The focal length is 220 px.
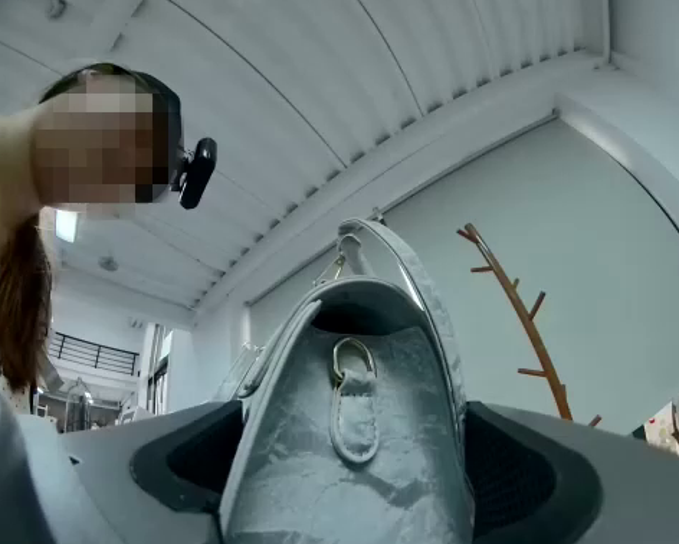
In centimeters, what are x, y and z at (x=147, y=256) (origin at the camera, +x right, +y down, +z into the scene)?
(-209.6, -21.7, 195.3)

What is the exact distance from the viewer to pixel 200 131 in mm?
1288

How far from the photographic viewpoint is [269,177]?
1726mm

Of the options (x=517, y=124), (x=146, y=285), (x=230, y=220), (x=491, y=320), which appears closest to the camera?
(x=491, y=320)

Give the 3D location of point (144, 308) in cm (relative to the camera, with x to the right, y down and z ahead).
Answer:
(-256.9, 41.4, 228.4)

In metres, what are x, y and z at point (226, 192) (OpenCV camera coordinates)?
(-0.960, -0.698, 1.722)

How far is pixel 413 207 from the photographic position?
1.615m

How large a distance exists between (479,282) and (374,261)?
0.756 meters

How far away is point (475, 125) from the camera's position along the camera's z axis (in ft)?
4.449

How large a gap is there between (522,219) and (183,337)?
169.99 inches

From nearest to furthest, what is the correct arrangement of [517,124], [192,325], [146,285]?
[517,124]
[146,285]
[192,325]

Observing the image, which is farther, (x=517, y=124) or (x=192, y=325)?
(x=192, y=325)

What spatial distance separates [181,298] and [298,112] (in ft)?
8.832

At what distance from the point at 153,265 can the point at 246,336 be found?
1.376 m

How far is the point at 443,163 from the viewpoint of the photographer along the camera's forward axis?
4.990ft

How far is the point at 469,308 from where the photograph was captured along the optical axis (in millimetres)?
1085

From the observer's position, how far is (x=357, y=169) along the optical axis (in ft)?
5.661

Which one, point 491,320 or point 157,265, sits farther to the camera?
point 157,265

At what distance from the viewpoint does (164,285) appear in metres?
2.352

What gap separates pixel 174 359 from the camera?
2968 millimetres

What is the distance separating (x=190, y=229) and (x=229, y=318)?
40.14 inches

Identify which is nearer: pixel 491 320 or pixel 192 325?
pixel 491 320

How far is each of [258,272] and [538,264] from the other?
2350 mm
